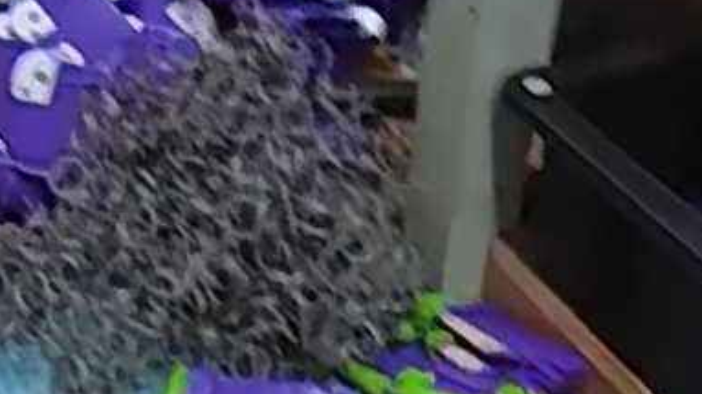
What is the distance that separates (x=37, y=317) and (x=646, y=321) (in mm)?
276

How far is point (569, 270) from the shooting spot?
1.979ft

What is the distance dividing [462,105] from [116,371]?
199 mm

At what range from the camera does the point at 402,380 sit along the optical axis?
0.582m

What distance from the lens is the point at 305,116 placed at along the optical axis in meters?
0.626

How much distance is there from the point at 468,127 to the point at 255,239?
0.349ft

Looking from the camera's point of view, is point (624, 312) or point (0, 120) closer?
point (624, 312)

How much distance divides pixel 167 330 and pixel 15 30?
218 mm

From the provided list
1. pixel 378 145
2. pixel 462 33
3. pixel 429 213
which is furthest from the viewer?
pixel 378 145

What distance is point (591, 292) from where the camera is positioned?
23.19 inches

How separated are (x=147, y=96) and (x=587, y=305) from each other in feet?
0.767

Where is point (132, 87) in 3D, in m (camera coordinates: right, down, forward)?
(-0.107, -0.054, 0.648)

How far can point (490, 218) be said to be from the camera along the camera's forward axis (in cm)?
62.2

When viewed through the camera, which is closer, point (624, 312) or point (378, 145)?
point (624, 312)

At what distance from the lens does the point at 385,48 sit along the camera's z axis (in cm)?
75.3

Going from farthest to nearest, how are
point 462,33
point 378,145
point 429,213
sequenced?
point 378,145 → point 429,213 → point 462,33

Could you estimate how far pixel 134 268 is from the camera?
0.607m

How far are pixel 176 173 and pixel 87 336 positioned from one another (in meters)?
0.089

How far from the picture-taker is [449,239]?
0.618 metres

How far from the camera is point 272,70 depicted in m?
0.622

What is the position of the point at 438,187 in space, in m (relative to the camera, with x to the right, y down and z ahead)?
(0.040, -0.004, 0.605)

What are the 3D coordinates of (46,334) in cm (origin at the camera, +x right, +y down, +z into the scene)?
(-14.2, 6.4, 61.4)

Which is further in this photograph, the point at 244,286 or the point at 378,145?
the point at 378,145
